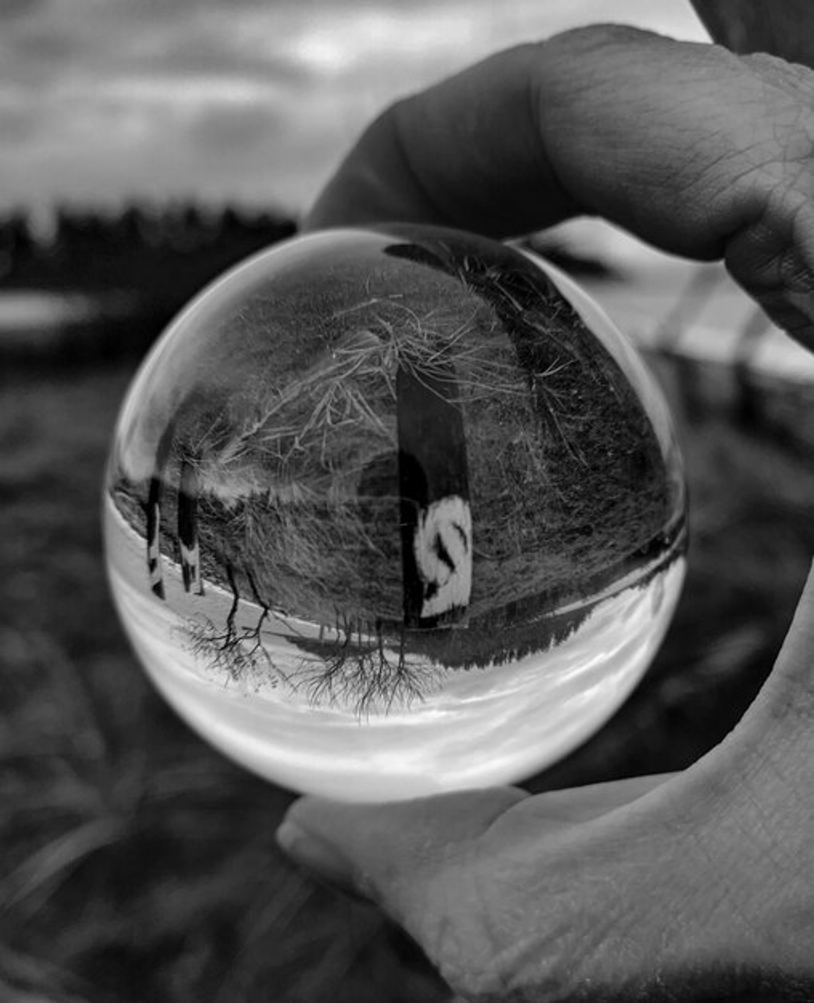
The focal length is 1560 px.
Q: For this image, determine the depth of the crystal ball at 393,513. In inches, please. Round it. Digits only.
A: 8
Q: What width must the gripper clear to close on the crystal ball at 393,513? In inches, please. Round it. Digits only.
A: 3
